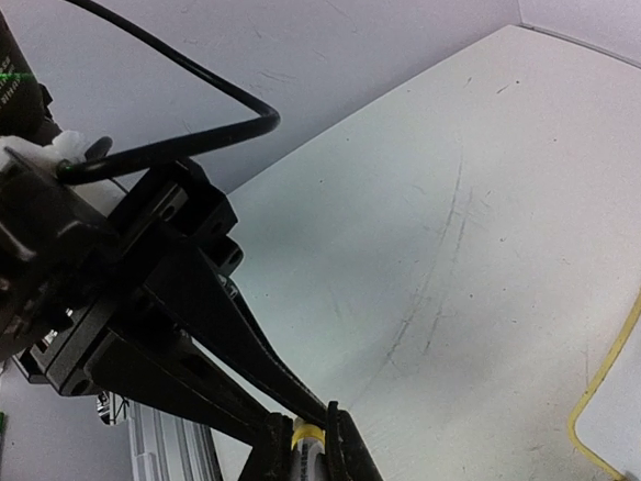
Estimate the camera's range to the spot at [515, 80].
around 18 in
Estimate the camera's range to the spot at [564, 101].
around 15 in
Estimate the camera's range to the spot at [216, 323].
around 4 in
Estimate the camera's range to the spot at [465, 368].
around 11 in
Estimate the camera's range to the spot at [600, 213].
around 11 in
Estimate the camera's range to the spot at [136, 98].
around 18 in
